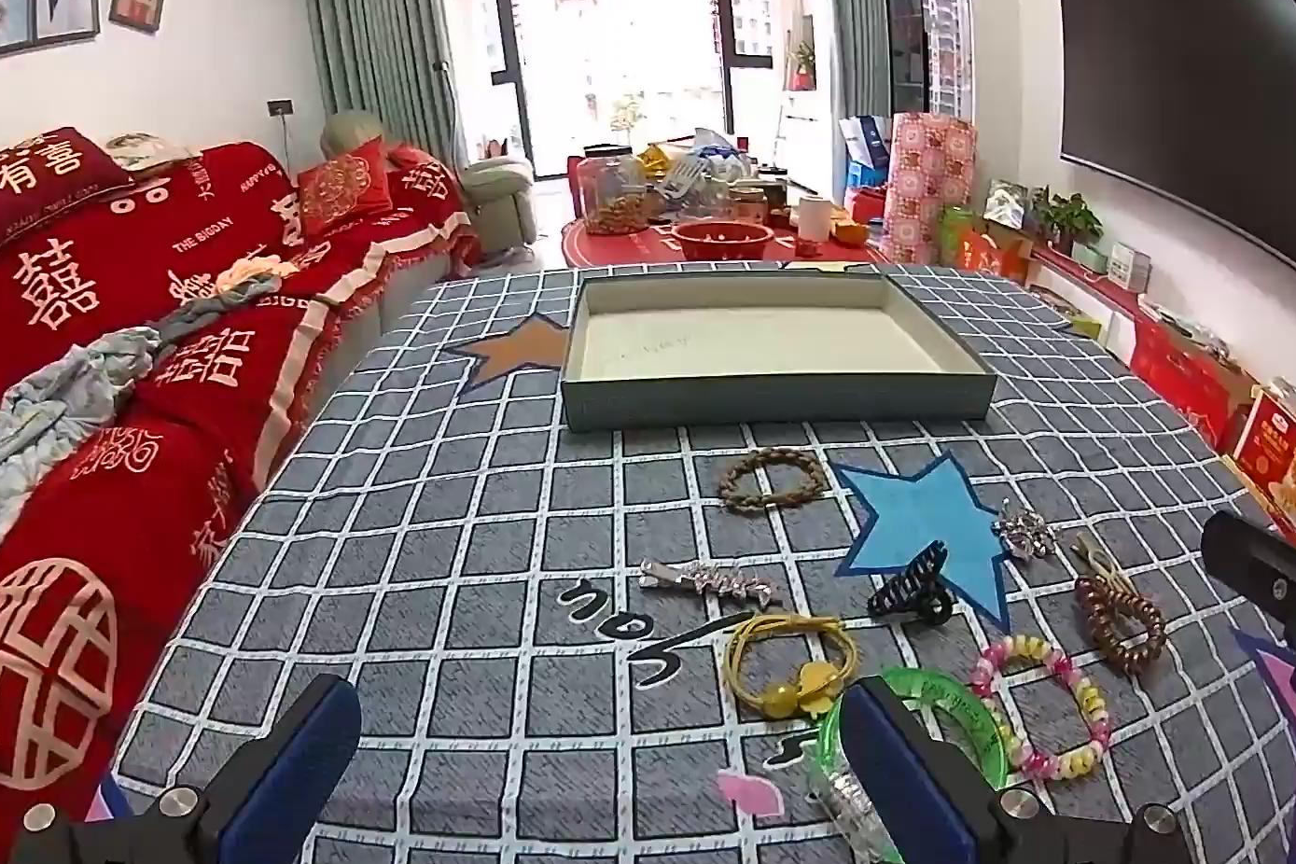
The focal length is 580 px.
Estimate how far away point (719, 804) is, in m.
0.17
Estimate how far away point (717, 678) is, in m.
0.21
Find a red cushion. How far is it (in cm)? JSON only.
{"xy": [350, 185], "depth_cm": 184.7}
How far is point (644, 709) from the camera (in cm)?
20.7
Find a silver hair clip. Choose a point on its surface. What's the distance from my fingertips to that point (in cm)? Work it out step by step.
Where the fingertips would meet: pixel (597, 664), depth: about 13.1 cm
Silver hair clip: pixel (697, 577), depth: about 24.8 cm
Forward = object depth - fingertip depth = 24.8 - 13.1 = 11.7 cm
Right of the fingertips: about 4.4 cm
Down from the fingertips: about -0.8 cm
Distance = sqrt(forward^2 + right^2 + down^2) = sqrt(11.7^2 + 4.4^2 + (-0.8)^2) = 12.5 cm
